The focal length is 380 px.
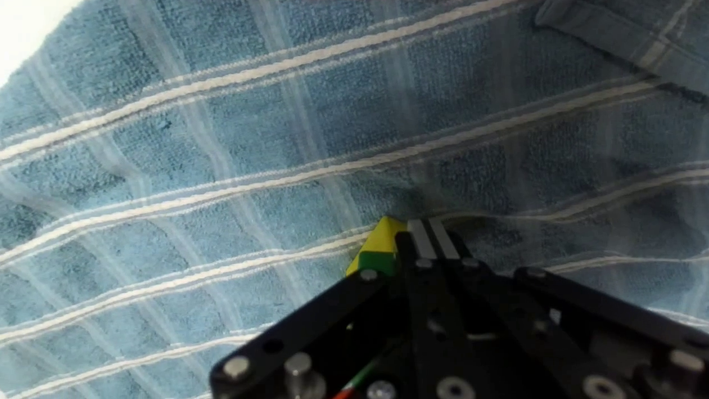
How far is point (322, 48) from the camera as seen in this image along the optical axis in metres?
0.177

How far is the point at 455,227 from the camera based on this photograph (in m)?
0.230

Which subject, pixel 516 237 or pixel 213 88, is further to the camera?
pixel 516 237

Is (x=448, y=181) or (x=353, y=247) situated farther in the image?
(x=353, y=247)

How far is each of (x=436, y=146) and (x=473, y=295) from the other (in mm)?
105

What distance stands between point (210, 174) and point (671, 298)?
0.295 meters

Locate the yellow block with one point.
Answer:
(382, 240)

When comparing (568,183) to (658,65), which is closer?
(658,65)

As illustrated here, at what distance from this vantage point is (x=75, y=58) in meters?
0.164

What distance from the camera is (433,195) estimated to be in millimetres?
214

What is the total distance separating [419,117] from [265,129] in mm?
78

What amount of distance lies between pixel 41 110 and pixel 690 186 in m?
0.334

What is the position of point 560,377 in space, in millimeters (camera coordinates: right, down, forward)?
(39, 34, 74)

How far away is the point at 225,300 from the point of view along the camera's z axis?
0.834 ft

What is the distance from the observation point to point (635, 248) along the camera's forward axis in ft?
0.758

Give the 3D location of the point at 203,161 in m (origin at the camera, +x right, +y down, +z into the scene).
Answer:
(-0.080, -0.020, 0.203)

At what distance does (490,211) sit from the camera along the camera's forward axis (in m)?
0.213

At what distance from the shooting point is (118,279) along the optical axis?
0.245 m
